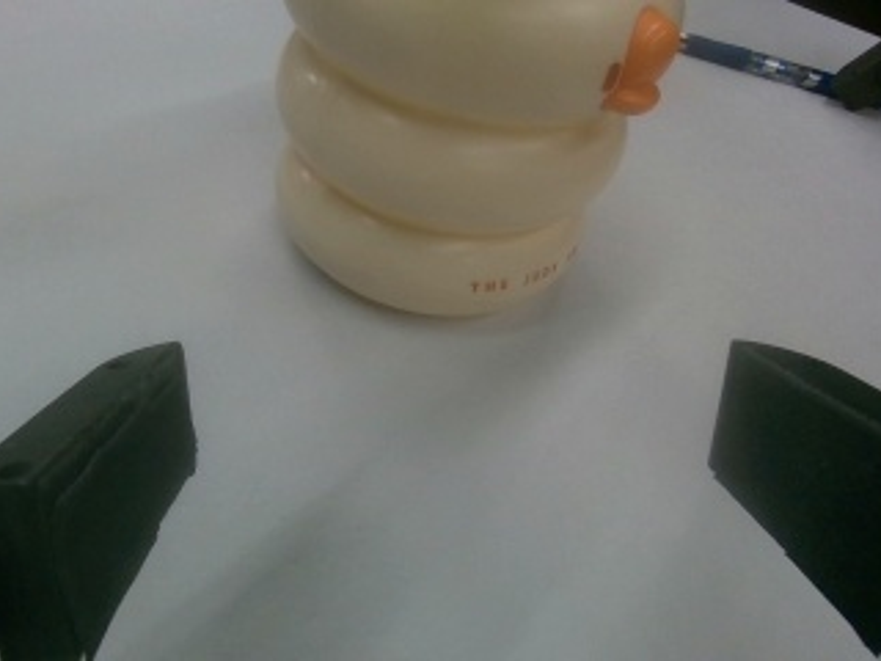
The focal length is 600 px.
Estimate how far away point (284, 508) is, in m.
0.143
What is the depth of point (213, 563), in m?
0.132
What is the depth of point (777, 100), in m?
0.349
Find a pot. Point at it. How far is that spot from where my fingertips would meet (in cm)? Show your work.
Where the fingertips would meet: pixel (444, 370), depth ~ 11.4 cm
Pot: pixel (444, 180), depth ~ 14.5 cm
Forward = object depth - fingertip depth = 14.5 - 11.4 = 3.1 cm
Right of the fingertips ~ 0.3 cm
Down from the fingertips ~ -4.4 cm
Straight-line distance = sqrt(forward**2 + right**2 + down**2) = sqrt(3.1**2 + 0.3**2 + (-4.4)**2) = 5.4 cm
